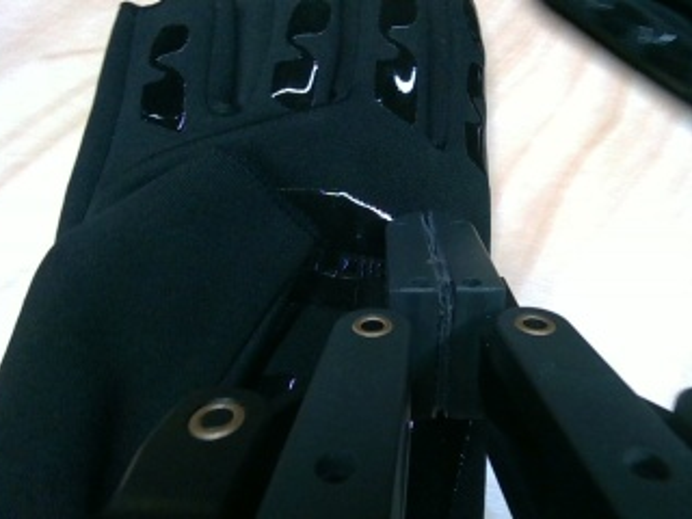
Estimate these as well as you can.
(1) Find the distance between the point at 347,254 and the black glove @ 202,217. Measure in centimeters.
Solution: Roughly 3.2 centimeters
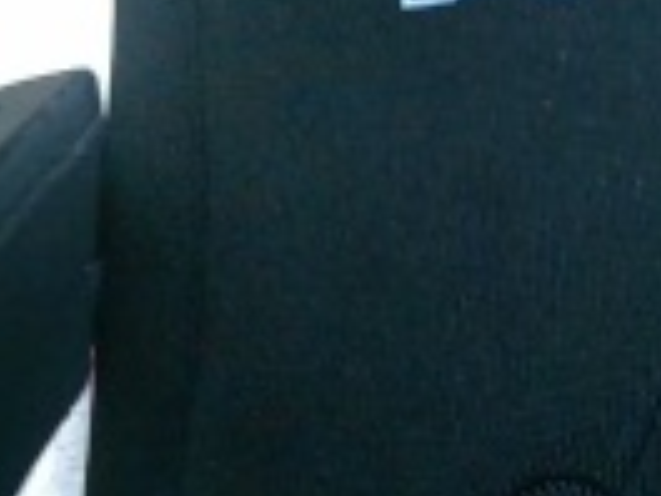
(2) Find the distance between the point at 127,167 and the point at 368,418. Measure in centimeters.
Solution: Roughly 3.0 centimeters
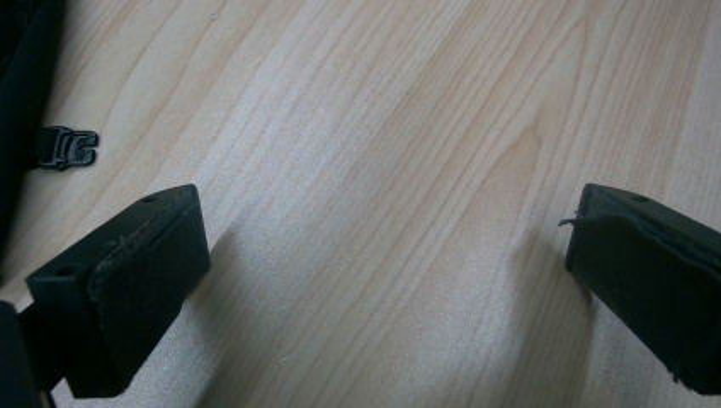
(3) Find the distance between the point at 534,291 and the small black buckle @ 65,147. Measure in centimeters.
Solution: Roughly 13.6 centimeters
